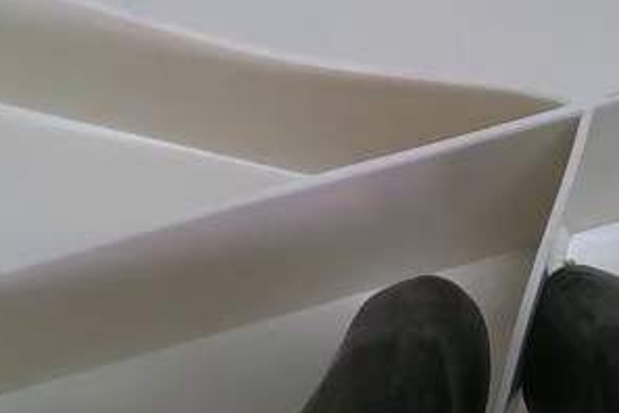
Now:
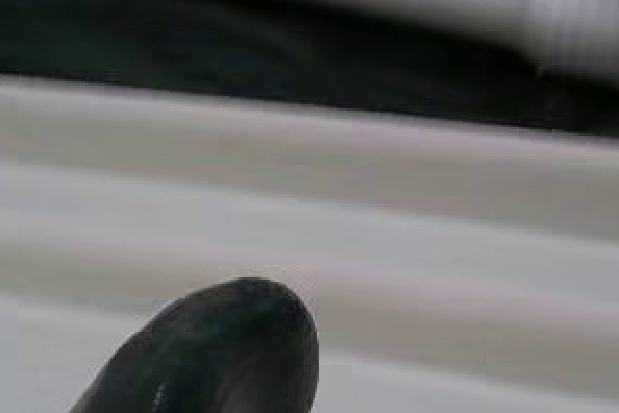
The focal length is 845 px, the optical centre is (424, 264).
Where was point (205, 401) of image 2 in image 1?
on the gripper
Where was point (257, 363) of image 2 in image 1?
on the gripper
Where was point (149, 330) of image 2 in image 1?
on the gripper
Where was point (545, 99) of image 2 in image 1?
out of view
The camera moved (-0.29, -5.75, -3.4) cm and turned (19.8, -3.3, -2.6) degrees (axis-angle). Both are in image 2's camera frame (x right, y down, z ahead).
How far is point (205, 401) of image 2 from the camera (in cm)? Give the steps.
Match in image 1: it moves with the camera, so can't triangulate
Depth by eye ≈ 7.0 cm
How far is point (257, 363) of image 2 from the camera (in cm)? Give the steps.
Match in image 1: it moves with the camera, so can't triangulate
Depth by eye ≈ 8.3 cm
